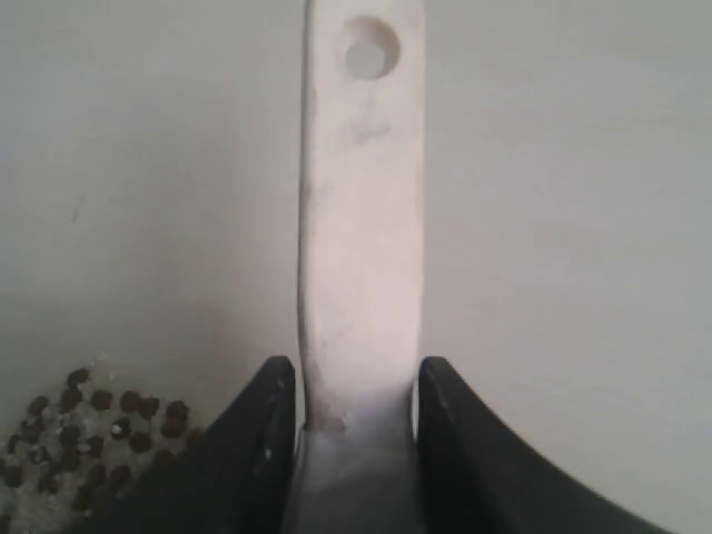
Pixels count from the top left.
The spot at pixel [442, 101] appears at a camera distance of 20.8 centimeters.
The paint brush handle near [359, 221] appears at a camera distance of 9.8 centimeters.
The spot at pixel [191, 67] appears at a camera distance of 25.2 centimeters.
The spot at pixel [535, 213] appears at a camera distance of 18.5 centimeters.
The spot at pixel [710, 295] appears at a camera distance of 16.3 centimeters.
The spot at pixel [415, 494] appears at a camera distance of 6.9 centimeters.
